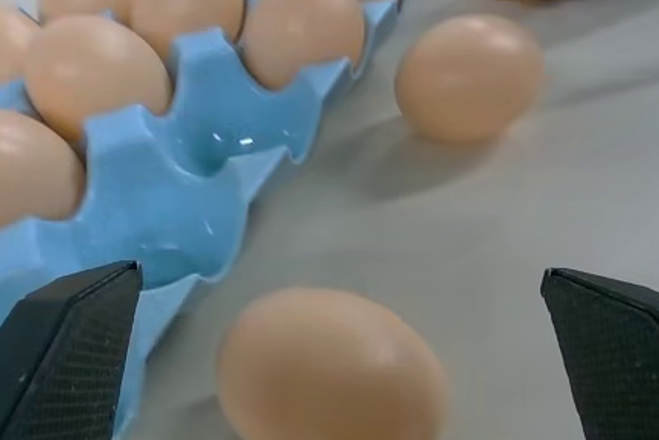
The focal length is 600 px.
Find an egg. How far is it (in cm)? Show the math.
Pixel: (329, 385)
Edge pixels: (222, 346), (441, 424)
Span in pixels = √((441 − 222)² + (424 − 346)²) = 232 px
True span ≈ 4.7 cm
Depth = focal length × true span / span in pixels = 600 × 4.7 / 232 = 12.2 cm
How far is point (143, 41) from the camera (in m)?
0.18
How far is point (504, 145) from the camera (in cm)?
20.5
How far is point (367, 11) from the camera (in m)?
0.22
